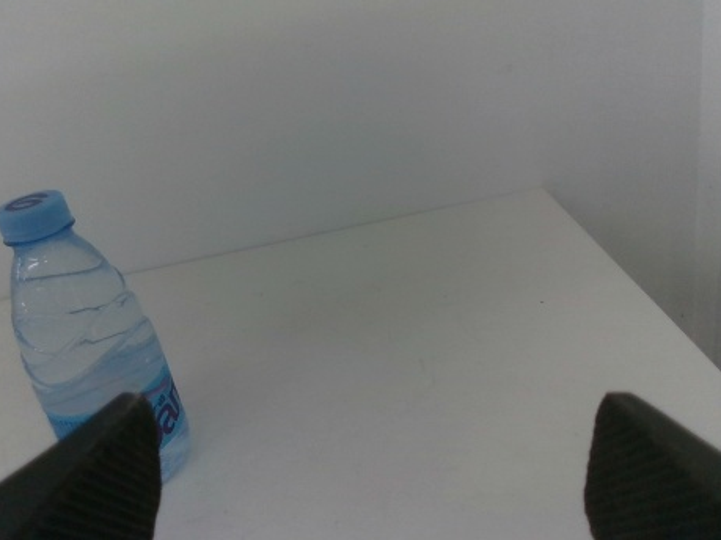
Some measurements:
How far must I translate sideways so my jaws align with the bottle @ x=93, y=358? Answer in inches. 4.8 in left or so.
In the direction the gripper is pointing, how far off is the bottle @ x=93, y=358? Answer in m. 0.201 m.
